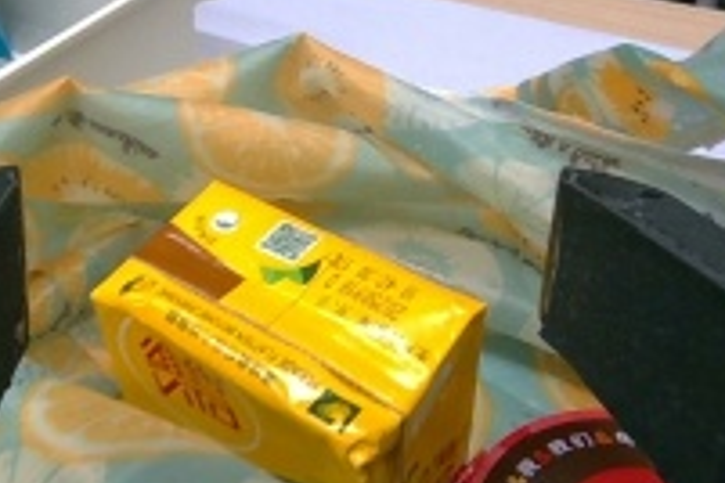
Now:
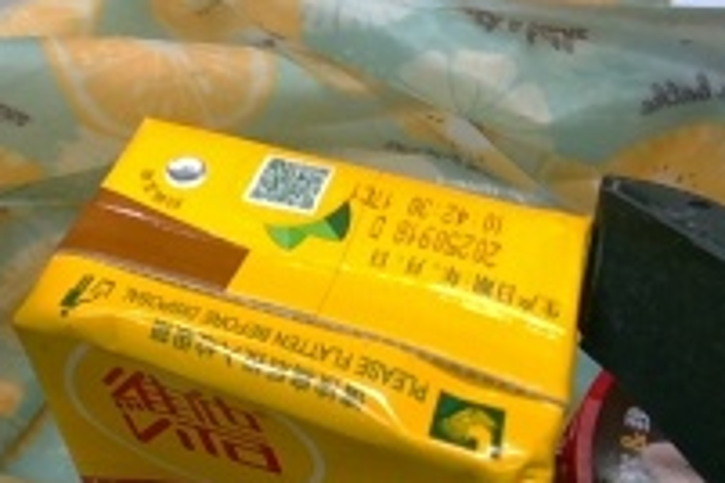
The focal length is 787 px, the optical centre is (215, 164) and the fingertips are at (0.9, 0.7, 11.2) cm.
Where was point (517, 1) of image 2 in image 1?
[564, 128]
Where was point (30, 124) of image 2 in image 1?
[158, 159]
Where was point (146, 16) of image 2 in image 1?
[270, 94]
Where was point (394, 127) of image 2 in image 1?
[473, 217]
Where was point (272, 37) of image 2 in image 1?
[368, 125]
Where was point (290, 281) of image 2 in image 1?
[261, 303]
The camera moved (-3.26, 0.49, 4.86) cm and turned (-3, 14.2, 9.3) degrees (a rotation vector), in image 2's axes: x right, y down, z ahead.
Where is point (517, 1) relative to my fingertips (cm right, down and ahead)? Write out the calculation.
Same point in image 1: (564, 128)
Lens distortion: small
Without the rotation = (564, 128) rotated by (3, -14.2, -9.3) degrees = (339, 53)
Shift in x = 339 − 517 = -178 px
Pixels from centre = 339 − 215 = 124 px
Depth = (focal length × move right − pixels from centre × move ahead) / shift = (787 × (-3.26) − 124 × 4.86) / (-178) = (-2565.62 − 602.64) / (-178) = -3168.26 / (-178) = 17.8 cm
Right of the camera = (x − centre x) × depth / focal length = (517 − 215) × 17.8 / 787 = 6.8 cm
Down from the camera = (y − centre y) × depth / focal length = (1 − 164) × 17.8 / 787 = -3.7 cm
Offset = (right, down, depth) − fingertips = (6.8, -3.7, 17.8) − (0.9, 0.7, 11.2) = (5.9, -4.4, 6.6) cm
Between the fingers? no
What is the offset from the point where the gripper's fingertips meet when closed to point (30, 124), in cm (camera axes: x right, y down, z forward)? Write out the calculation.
Same point in image 1: (158, 159)
Lens distortion: small
Without the rotation = (158, 159) rotated by (3, -14.2, -9.3) degrees = (-49, 143)
Shift in x = -49 − 30 = -79 px
Pixels from centre = -49 − 215 = -264 px
Depth = (focal length × move right − pixels from centre × move ahead) / shift = (787 × (-3.26) − (-264) × 4.86) / (-79) = (-2565.62 − (-1283.04)) / (-79) = -1282.58 / (-79) = 16.2 cm
Right of the camera = (x − centre x) × depth / focal length = (30 − 215) × 16.2 / 787 = -3.8 cm
Down from the camera = (y − centre y) × depth / focal length = (124 − 164) × 16.2 / 787 = -0.8 cm
Offset = (right, down, depth) − fingertips = (-3.8, -0.8, 16.2) − (0.9, 0.7, 11.2) = (-4.7, -1.5, 5.0) cm
Between the fingers? no
